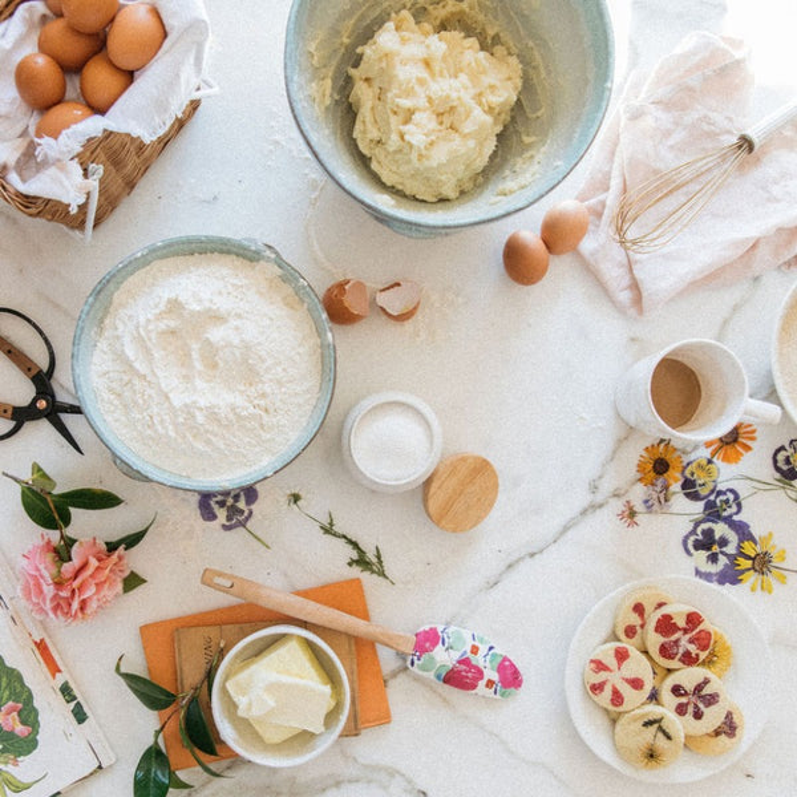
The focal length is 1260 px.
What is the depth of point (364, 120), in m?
1.020
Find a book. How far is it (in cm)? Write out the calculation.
Position in the image: (251, 613)
Edges: (148, 668), (373, 647)
Size in pixels = √((373 - 148)² + (668 - 647)²) = 226 px
Physical size ≈ 19.7 cm
Depth = focal length · physical size / size in pixels = 1260 · 19.7 / 226 = 109.8 cm
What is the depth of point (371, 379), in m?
1.105
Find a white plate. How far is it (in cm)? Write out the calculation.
Position in the image: (737, 676)
Edges: (570, 708), (767, 647)
Size in pixels = √((767 - 570)² + (708 - 647)²) = 206 px
Physical size ≈ 17.9 cm
Depth = focal length · physical size / size in pixels = 1260 · 17.9 / 206 = 109.5 cm
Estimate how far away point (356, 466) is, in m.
1.064
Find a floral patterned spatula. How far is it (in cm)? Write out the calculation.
Position in the image: (420, 647)
Edges: (202, 575), (521, 682)
Size in pixels = √((521 - 202)² + (682 - 575)²) = 336 px
Physical size ≈ 28.9 cm
Depth = focal length · physical size / size in pixels = 1260 · 28.9 / 336 = 108.4 cm
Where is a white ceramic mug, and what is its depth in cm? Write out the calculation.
Position in the image: (690, 393)
Edges: (617, 391), (780, 408)
Size in pixels = √((780 - 617)² + (408 - 391)²) = 164 px
Physical size ≈ 14.0 cm
Depth = focal length · physical size / size in pixels = 1260 · 14.0 / 164 = 107.6 cm
